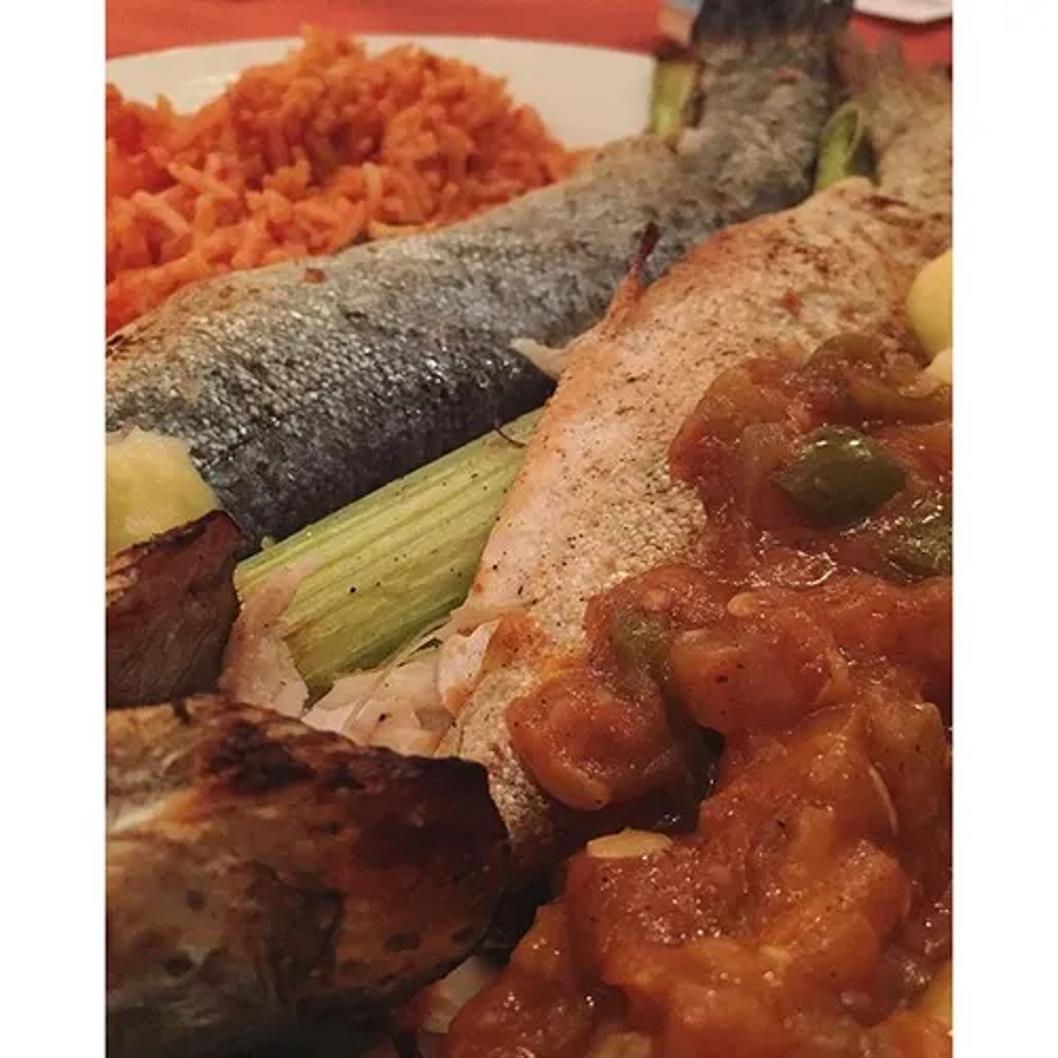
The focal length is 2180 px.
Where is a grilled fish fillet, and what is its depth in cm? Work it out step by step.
Position in the image: (648, 398)
Endpoints: (445, 748), (934, 75)
Span in the image = √((934 − 445)² + (748 − 75)²) = 832 px
Physical span ≈ 17.5 cm
Depth = focal length × physical span ÷ span in the image = 2180 × 17.5 ÷ 832 = 45.9 cm
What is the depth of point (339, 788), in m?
0.343
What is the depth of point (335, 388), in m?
0.491
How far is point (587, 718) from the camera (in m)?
0.381
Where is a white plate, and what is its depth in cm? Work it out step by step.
Position in the image: (525, 68)
Endpoints: (106, 64), (648, 89)
Span in the image = √((648 − 106)² + (89 − 64)²) = 543 px
Physical span ≈ 15.8 cm
Depth = focal length × physical span ÷ span in the image = 2180 × 15.8 ÷ 543 = 63.4 cm
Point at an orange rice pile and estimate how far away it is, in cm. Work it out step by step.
Position in the image: (305, 166)
Endpoints: (106, 212), (534, 111)
Span in the image = √((534 − 106)² + (212 − 111)²) = 440 px
Physical span ≈ 11.1 cm
Depth = focal length × physical span ÷ span in the image = 2180 × 11.1 ÷ 440 = 55.0 cm
